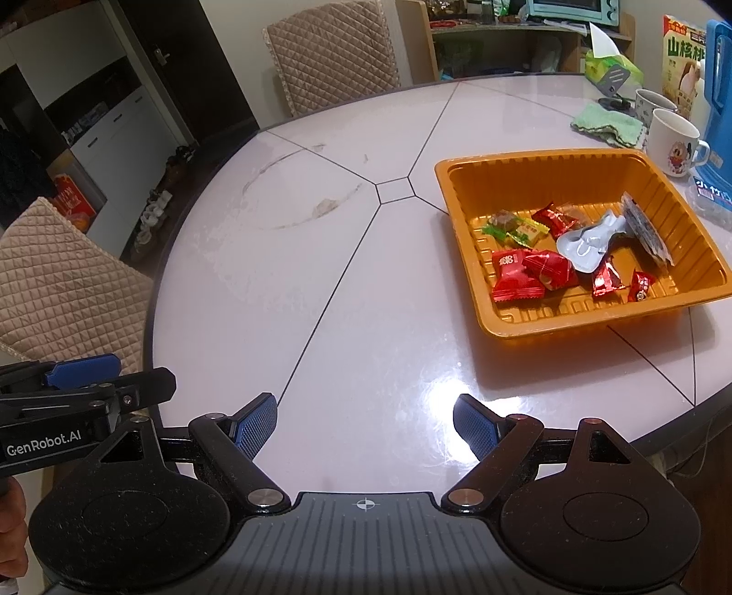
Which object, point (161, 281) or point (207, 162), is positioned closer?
point (161, 281)

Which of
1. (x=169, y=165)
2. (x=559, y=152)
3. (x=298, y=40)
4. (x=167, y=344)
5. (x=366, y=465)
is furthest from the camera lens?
(x=169, y=165)

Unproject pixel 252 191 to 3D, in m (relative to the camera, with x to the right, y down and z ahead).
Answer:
(-0.186, -0.206, 0.515)

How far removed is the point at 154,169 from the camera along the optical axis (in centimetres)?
225.3

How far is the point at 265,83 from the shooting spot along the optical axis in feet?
3.964

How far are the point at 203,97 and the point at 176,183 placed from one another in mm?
886

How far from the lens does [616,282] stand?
0.260m

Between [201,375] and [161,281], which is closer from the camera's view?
[201,375]

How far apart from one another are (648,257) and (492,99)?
435 millimetres

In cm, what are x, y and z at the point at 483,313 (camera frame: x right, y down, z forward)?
(8.0, -0.2, 22.3)

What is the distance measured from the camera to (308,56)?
962 mm

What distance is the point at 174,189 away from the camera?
7.520 ft

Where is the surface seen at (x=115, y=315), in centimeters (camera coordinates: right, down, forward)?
(-74.2, -0.4, 81.9)

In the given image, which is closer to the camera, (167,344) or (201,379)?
(201,379)

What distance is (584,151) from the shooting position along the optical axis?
0.966 feet

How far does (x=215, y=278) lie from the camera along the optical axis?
419mm

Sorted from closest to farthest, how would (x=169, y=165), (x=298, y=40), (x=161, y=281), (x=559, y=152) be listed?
(x=559, y=152)
(x=161, y=281)
(x=298, y=40)
(x=169, y=165)

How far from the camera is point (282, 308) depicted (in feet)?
1.186

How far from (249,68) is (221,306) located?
133.9 cm

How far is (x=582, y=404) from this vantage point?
23.3 centimetres

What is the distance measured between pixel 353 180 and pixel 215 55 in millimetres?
2826

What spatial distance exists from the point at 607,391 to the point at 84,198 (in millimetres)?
2564

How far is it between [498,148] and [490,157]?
0.151 m
